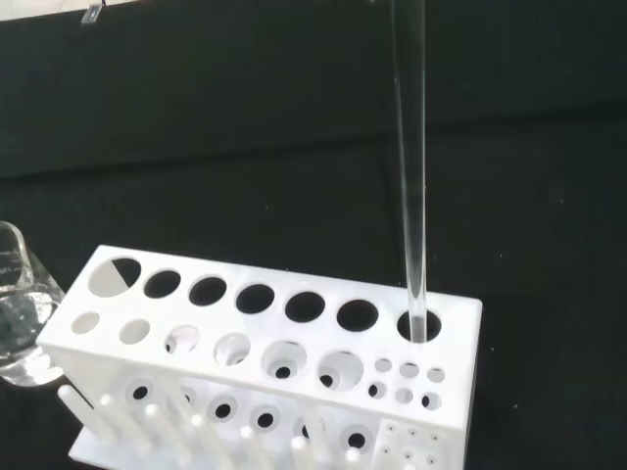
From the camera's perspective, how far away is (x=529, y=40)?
1.992 feet

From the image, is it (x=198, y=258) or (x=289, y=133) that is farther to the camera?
(x=289, y=133)

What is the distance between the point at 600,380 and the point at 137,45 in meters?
0.600

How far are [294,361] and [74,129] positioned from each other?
36.9 cm

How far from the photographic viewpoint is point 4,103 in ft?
2.175

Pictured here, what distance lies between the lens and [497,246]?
17.32 inches

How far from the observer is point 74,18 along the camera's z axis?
77.8 centimetres

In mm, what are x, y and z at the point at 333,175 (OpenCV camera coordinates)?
(15, -52, 514)

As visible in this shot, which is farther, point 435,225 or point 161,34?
point 161,34

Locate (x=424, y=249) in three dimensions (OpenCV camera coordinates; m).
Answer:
(0.080, 0.010, 0.444)

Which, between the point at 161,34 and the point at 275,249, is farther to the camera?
the point at 161,34

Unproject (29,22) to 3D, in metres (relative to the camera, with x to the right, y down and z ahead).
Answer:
(-0.374, -0.281, 0.789)

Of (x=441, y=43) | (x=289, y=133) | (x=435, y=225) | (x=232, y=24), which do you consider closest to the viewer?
(x=435, y=225)

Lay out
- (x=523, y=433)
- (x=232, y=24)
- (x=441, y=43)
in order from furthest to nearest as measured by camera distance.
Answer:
(x=232, y=24) > (x=441, y=43) > (x=523, y=433)

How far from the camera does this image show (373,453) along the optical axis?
13.28 inches

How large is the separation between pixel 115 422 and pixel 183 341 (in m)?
0.065

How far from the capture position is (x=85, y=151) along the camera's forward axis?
58.4 cm

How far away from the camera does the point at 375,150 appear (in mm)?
529

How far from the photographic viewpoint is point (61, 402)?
401 mm

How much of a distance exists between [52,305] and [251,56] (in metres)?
0.375

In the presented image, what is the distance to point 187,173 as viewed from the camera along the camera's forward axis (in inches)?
21.31

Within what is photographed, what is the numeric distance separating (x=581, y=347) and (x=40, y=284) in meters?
0.339

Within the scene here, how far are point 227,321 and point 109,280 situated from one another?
9.3cm
